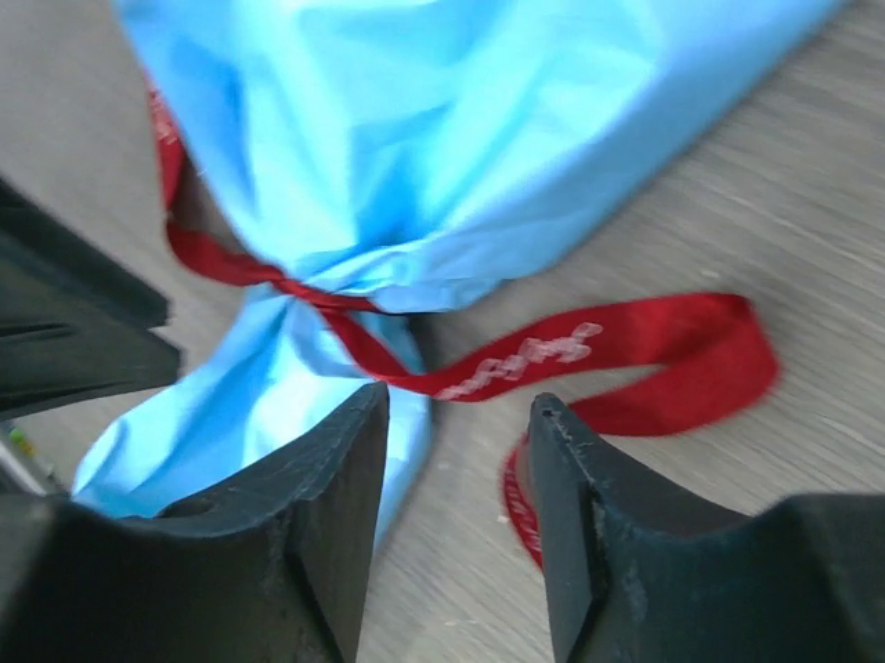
Q: Should someone behind the camera, looking the same way, grab the red ribbon at [690, 334] with their left or right hand to avoid reaching across their body?
A: Right.
Q: If someone wants the gripper to touch the red ribbon at [690, 334], which way, right or left, should they move it in the camera's view?
A: Right.
